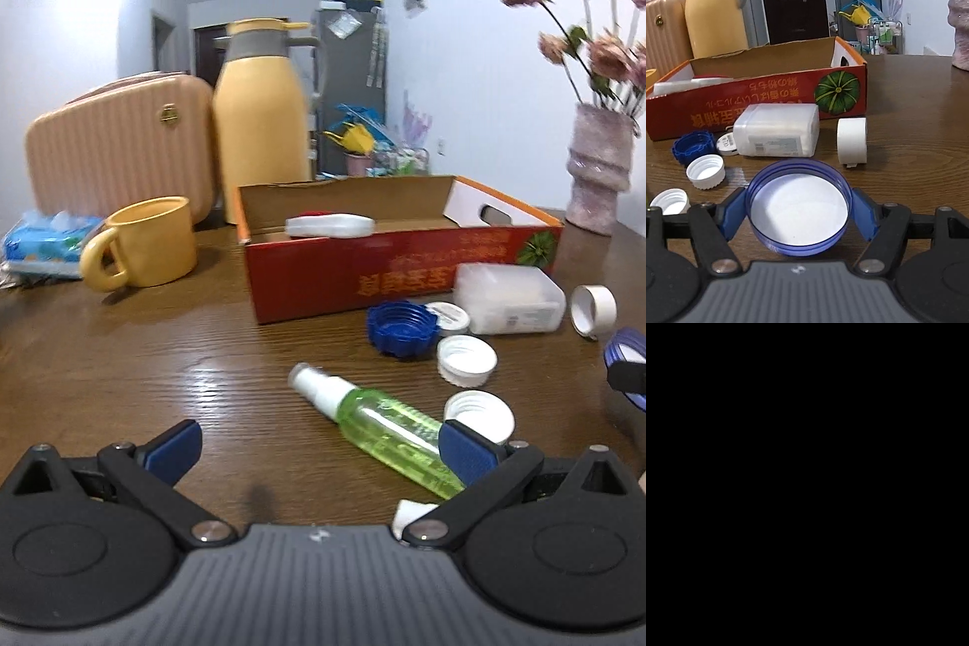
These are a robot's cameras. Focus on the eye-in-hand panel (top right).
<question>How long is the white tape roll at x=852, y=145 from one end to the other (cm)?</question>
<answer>The true length of the white tape roll at x=852, y=145, not its pixel size, is 4.8 centimeters.</answer>
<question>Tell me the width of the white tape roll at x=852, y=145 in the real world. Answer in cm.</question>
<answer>The width of the white tape roll at x=852, y=145 is 2.7 centimeters.</answer>
